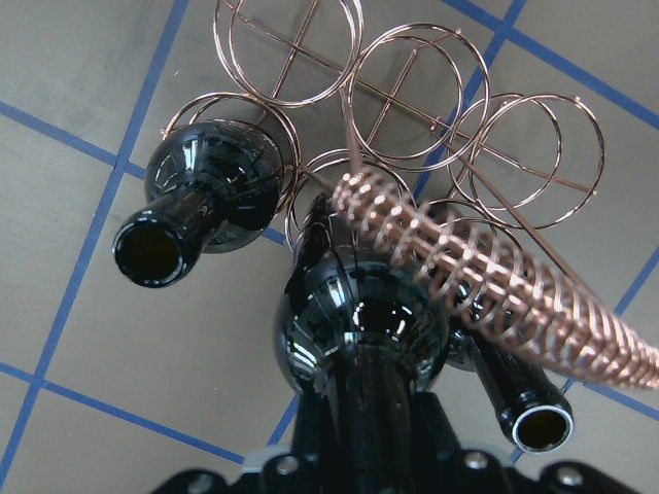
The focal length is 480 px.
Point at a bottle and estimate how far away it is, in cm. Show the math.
Position in the image: (213, 180)
Endpoints: (146, 182), (260, 234)
Apparent size = sqrt((260 - 146)^2 + (234 - 182)^2) = 125 px
Physical size: about 6.5 cm
Distance = focal length * physical size / apparent size = 480 * 6.5 / 125 = 25.0 cm
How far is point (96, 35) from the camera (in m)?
0.375
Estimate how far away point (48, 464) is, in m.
0.494
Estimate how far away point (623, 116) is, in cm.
40.4
